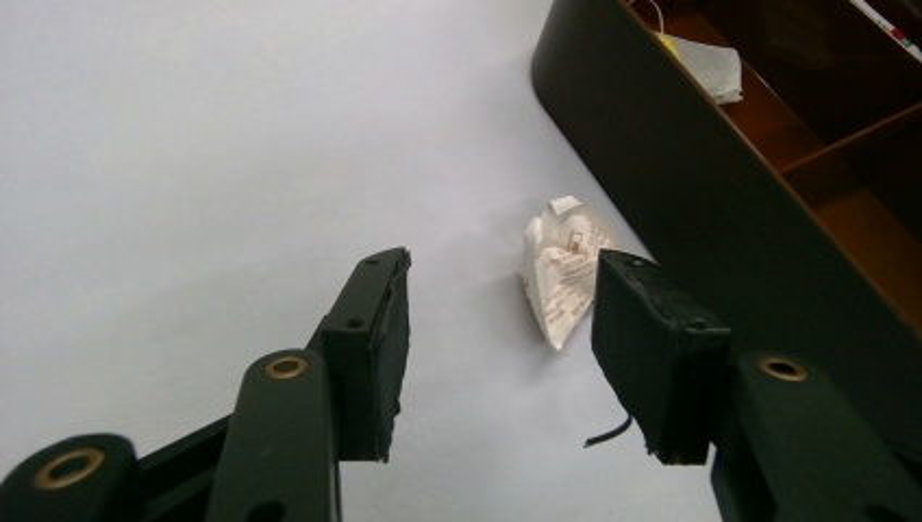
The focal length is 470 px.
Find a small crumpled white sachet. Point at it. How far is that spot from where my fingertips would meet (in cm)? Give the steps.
Where the fingertips would meet: at (501, 292), depth: about 11.4 cm
Small crumpled white sachet: at (562, 279), depth: about 16.0 cm
Forward = object depth - fingertip depth = 16.0 - 11.4 = 4.6 cm
Right of the fingertips: about 2.5 cm
Down from the fingertips: about -0.1 cm
Total distance = sqrt(forward^2 + right^2 + down^2) = sqrt(4.6^2 + 2.5^2 + (-0.1)^2) = 5.2 cm
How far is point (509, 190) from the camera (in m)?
0.193
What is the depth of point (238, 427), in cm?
5.6
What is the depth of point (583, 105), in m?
0.191
